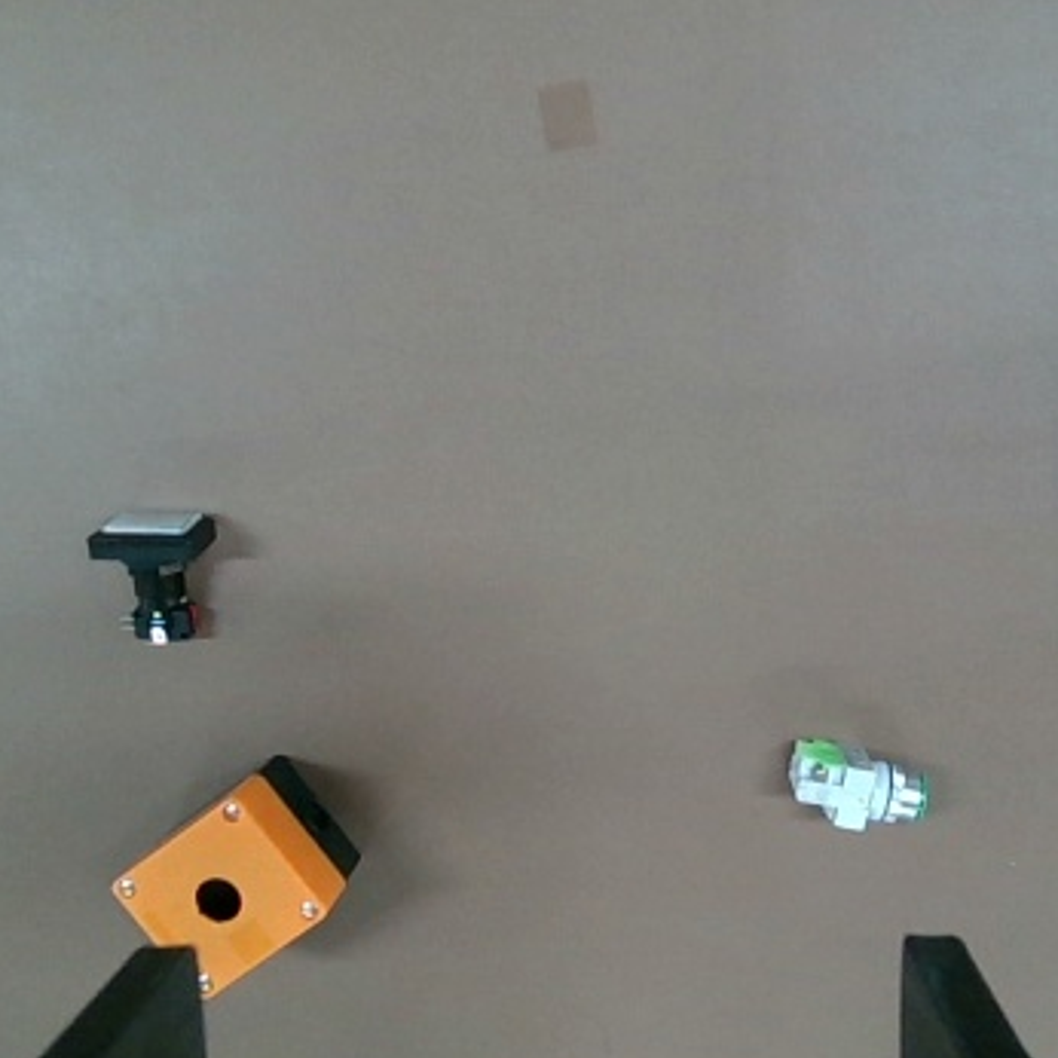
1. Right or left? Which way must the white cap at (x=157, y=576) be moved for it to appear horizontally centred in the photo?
right
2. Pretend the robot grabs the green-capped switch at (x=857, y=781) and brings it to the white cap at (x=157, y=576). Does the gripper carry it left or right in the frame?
left
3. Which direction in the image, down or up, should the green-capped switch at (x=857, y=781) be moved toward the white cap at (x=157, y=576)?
up
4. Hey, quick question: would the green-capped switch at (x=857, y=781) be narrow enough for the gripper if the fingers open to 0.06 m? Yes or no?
yes
